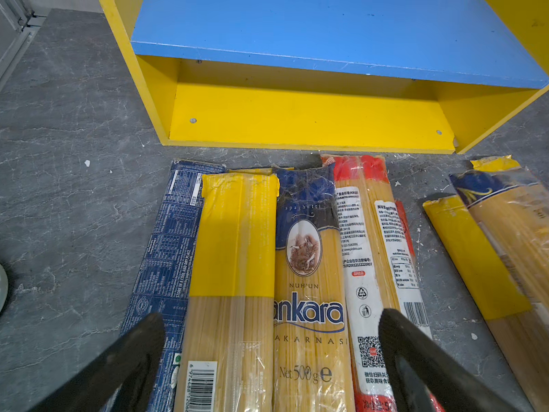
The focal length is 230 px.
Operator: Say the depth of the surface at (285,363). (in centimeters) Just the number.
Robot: 20.6
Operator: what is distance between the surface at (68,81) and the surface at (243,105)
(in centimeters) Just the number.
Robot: 27.8
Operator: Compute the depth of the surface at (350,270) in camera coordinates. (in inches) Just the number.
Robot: 9.8
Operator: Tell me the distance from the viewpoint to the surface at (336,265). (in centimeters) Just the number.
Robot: 24.1
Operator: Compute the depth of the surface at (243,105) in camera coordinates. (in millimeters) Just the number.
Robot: 369
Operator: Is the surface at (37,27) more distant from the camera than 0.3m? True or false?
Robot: True
